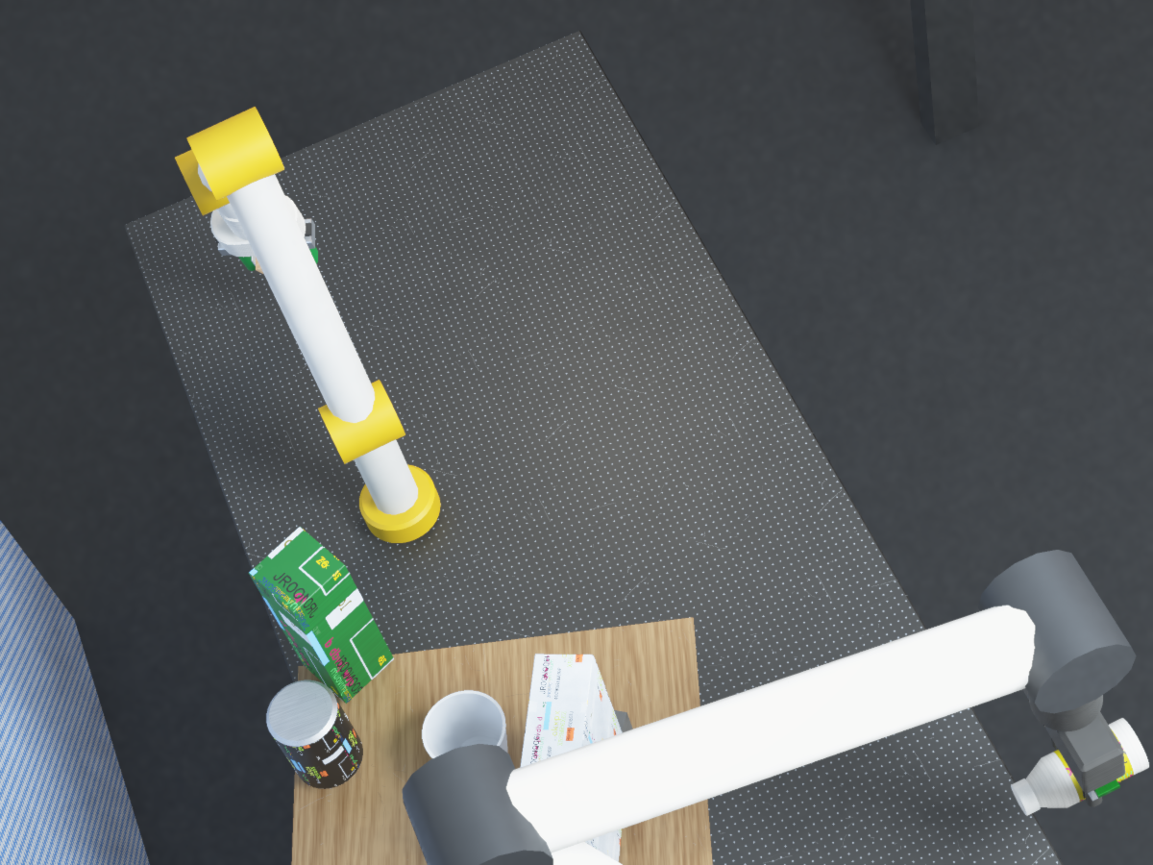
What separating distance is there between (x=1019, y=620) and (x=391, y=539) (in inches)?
36.76

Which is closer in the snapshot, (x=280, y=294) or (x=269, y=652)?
(x=280, y=294)

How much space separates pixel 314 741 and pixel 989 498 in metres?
1.33

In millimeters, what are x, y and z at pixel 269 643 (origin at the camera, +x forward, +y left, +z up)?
(3369, 452, -310)

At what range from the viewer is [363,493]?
8.295ft

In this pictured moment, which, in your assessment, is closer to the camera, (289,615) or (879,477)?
(289,615)

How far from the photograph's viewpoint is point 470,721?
235.3 centimetres

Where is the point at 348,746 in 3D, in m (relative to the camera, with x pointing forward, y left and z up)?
(2.338, 0.233, -0.320)

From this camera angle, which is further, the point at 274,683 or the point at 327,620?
the point at 274,683

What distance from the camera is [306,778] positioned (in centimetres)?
235.6

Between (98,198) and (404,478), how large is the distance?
5.417 ft

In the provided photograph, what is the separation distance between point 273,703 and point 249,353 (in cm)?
54.9

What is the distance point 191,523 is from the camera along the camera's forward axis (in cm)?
351.4

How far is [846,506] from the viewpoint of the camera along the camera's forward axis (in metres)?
2.45

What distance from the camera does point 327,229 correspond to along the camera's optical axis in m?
2.80

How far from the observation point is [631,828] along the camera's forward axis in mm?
2287

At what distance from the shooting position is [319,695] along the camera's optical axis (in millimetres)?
2309
